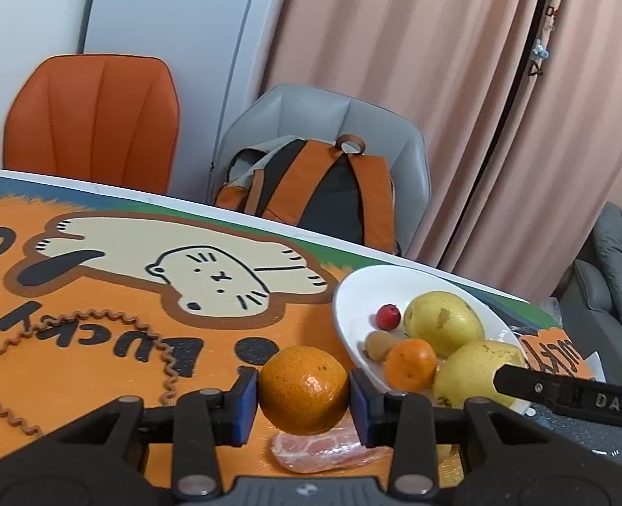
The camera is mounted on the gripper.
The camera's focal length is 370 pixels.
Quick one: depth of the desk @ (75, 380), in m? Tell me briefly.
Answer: In this image, the depth of the desk @ (75, 380) is roughly 0.206 m.
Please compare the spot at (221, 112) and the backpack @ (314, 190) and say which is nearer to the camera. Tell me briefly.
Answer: Of the spot at (221, 112) and the backpack @ (314, 190), the camera is closer to the backpack @ (314, 190).
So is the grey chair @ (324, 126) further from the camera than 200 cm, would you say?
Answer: No.
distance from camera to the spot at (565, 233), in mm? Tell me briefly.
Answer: The spot at (565, 233) sits 1629 mm from the camera.
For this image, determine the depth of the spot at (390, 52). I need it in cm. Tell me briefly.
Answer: The z-distance from the camera to the spot at (390, 52) is 127.7 cm.
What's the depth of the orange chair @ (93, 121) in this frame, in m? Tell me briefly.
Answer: From the lens, the orange chair @ (93, 121) is about 0.817 m away.
